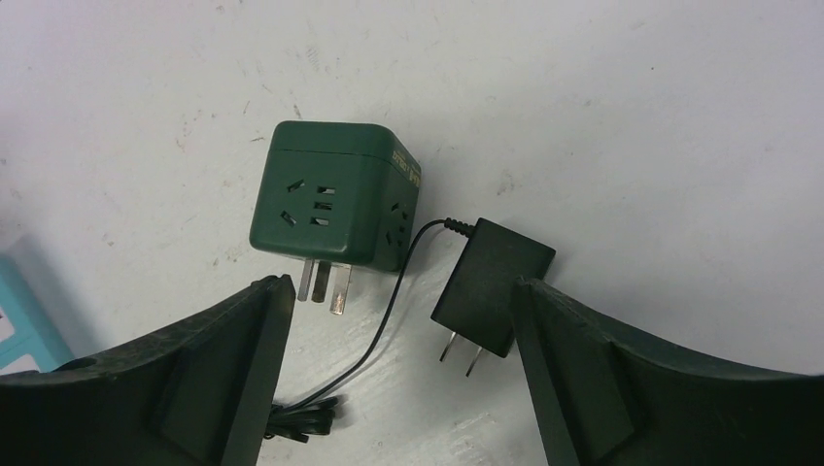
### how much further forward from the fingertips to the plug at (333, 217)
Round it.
0.03 m from the fingertips.

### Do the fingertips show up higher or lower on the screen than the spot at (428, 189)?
In the photo, the fingertips appear lower than the spot at (428, 189).

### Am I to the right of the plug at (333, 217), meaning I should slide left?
Yes.

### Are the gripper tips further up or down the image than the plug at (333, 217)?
The gripper tips are further down in the image.

